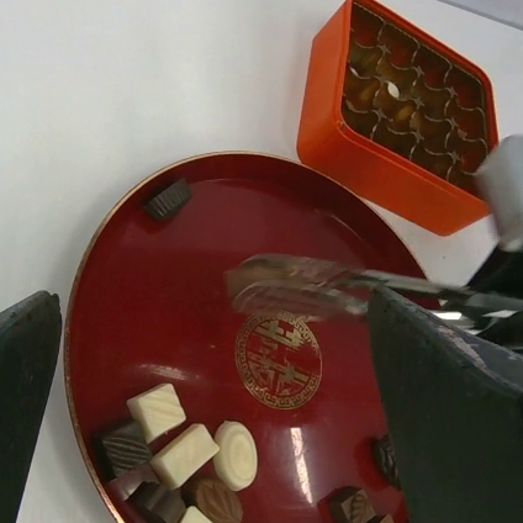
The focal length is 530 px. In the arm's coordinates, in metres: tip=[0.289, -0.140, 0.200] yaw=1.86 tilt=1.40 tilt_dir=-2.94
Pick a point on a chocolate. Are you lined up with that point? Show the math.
Chocolate: at (209, 496)
Spot straight below the gripper: (75, 409)
Error right in the image ≈ 0.076 m
Error up in the image ≈ -0.043 m
Image right, in the arm's axes = (cos(yaw), sin(yaw)) = (cos(1.86), sin(1.86)) = (-0.285, 0.958)
Image up, in the arm's axes = (-sin(yaw), cos(yaw)) = (-0.958, -0.285)
Move = error right × image right + error up × image up = 0.076 × (-0.285, 0.958) + (-0.043) × (-0.958, -0.285) = (0.020, 0.085) m
Goal = tip + move = (0.289, -0.140) + (0.020, 0.085) = (0.309, -0.055) m
Distance to move = √(0.020² + 0.085²) = 0.087 m
Lined up (within 0.02 m)? 0.087 ≥ 0.02, so no
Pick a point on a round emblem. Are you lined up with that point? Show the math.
Round emblem: at (278, 349)
Spot straight below the gripper: (75, 409)
Error right in the image ≈ 0.134 m
Error up in the image ≈ 0.049 m
Image right, in the arm's axes = (cos(yaw), sin(yaw)) = (cos(1.86), sin(1.86)) = (-0.285, 0.958)
Image up, in the arm's axes = (-sin(yaw), cos(yaw)) = (-0.958, -0.285)
Move = error right × image right + error up × image up = 0.134 × (-0.285, 0.958) + 0.049 × (-0.958, -0.285) = (-0.085, 0.114) m
Goal = tip + move = (0.289, -0.140) + (-0.085, 0.114) = (0.204, -0.026) m
Distance to move = √((-0.085)² + 0.114²) = 0.142 m
Lined up (within 0.02 m)? 0.142 ≥ 0.02, so no
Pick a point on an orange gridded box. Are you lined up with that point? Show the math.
Orange gridded box: at (397, 130)
Spot straight below the gripper: (75, 409)
Error right in the image ≈ 0.253 m
Error up in the image ≈ 0.255 m
Image right, in the arm's axes = (cos(yaw), sin(yaw)) = (cos(1.86), sin(1.86)) = (-0.285, 0.958)
Image up, in the arm's axes = (-sin(yaw), cos(yaw)) = (-0.958, -0.285)
Move = error right × image right + error up × image up = 0.253 × (-0.285, 0.958) + 0.255 × (-0.958, -0.285) = (-0.316, 0.170) m
Goal = tip + move = (0.289, -0.140) + (-0.316, 0.170) = (-0.027, 0.030) m
Distance to move = √((-0.316)² + 0.170²) = 0.359 m
Lined up (within 0.02 m)? 0.359 ≥ 0.02, so no
